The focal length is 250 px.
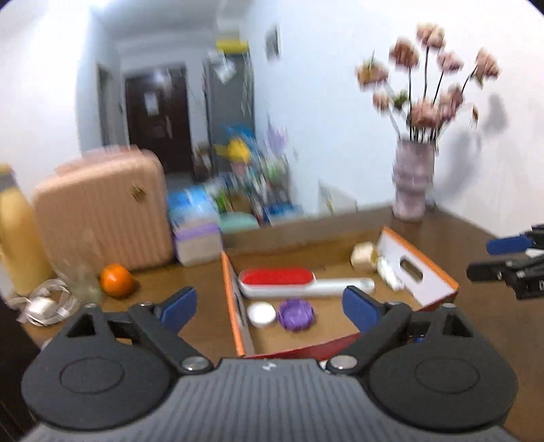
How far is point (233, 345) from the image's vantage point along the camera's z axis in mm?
336

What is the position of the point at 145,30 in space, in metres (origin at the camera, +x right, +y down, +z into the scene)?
(-1.995, -3.103, 2.732)

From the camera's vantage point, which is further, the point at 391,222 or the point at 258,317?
the point at 391,222

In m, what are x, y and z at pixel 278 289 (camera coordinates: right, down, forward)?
(0.012, 0.104, 0.414)

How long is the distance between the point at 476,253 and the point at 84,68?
347.1 centimetres

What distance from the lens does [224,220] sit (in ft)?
7.487

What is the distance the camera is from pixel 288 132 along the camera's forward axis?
6.743 ft

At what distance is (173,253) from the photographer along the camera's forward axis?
1.698ft

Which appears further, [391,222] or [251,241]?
[391,222]

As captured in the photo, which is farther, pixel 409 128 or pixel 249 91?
pixel 249 91

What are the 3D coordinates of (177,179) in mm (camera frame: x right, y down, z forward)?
(-1711, -868, 4380)

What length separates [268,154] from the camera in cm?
232.7

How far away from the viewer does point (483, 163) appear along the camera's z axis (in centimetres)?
57.8

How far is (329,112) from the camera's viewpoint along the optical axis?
1.413 meters

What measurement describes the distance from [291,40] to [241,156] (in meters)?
1.302

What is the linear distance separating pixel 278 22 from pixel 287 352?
2415 millimetres

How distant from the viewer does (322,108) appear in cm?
148.4

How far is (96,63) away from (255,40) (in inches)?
81.78

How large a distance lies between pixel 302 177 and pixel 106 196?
1.686m

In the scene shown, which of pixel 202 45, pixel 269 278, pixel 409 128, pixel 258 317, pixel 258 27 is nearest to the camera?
pixel 258 317

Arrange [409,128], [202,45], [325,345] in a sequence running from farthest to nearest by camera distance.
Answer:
[202,45] → [409,128] → [325,345]

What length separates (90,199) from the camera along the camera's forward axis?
1.300 feet

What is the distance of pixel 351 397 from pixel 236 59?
10.717 ft
